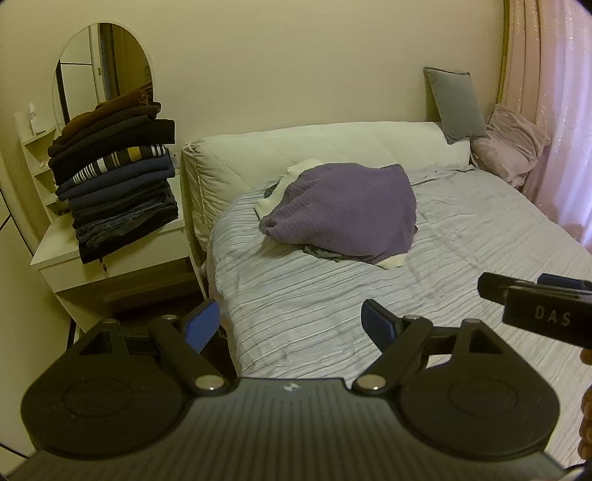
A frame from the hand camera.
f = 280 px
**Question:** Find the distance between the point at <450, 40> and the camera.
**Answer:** ~101.4 cm

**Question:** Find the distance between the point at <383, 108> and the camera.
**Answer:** ~112.8 cm

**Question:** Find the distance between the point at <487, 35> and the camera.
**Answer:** ~103.7 cm

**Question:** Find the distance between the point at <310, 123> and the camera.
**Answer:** ~104.2 cm

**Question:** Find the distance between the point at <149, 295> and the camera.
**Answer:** ~117.3 cm

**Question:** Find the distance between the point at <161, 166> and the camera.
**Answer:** ~63.8 cm

